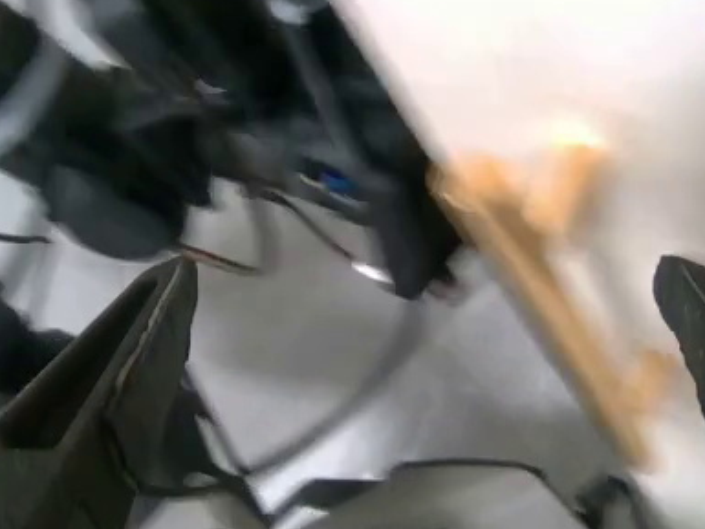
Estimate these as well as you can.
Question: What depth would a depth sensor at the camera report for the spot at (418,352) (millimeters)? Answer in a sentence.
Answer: The camera is separated from the spot at (418,352) by 943 mm.

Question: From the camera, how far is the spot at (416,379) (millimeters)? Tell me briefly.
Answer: The spot at (416,379) is at a depth of 935 mm.

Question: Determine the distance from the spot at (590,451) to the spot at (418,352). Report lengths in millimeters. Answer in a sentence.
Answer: The distance of the spot at (590,451) from the spot at (418,352) is about 304 mm.

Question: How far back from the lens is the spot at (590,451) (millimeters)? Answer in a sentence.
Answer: Seen from the camera, the spot at (590,451) lies at a depth of 731 mm.

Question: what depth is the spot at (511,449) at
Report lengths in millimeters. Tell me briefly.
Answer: The scene depth at the spot at (511,449) is 788 mm.

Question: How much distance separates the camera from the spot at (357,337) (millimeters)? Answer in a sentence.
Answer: Seen from the camera, the spot at (357,337) lies at a depth of 877 mm.

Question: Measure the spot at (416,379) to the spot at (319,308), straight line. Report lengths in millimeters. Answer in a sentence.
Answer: The estimated distance from the spot at (319,308) to the spot at (416,379) is 221 mm.

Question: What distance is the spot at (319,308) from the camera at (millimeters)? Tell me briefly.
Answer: The scene depth at the spot at (319,308) is 821 mm.

